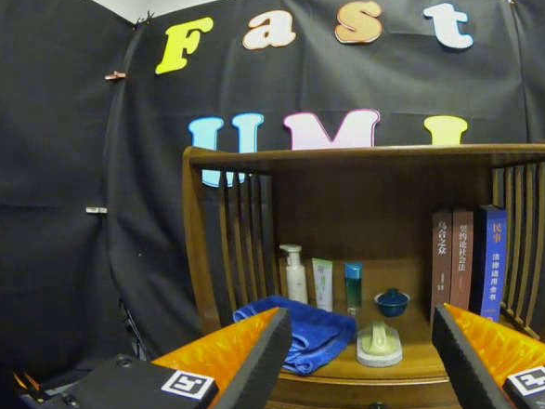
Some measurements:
Going by depth from the camera, is the cabinet near <373, 407> the nearer one relative to the spot at <321, 6>? Answer: yes
what is distance between the cabinet near <373, 407> and the blue towel near <310, 337>
[m] Answer: approximately 0.170 m
How much distance lies between the spot at <501, 234> and the spot at <272, 196>, point to point? [m] Answer: approximately 0.542 m
the depth at the spot at <501, 234>? [m] Answer: approximately 0.413 m
How far off is the blue towel near <310, 337> from whoever took this picture? [m] Answer: approximately 0.438 m
Judging by depth only, is the spot at <272, 196> nearer to the viewer than the spot at <347, 2>? Answer: yes
What's the z-distance of the spot at <223, 164> from the camera? [m] Answer: approximately 0.444 m
At what distance from the camera does the spot at <539, 4> appear? [m] Answer: approximately 0.593 m
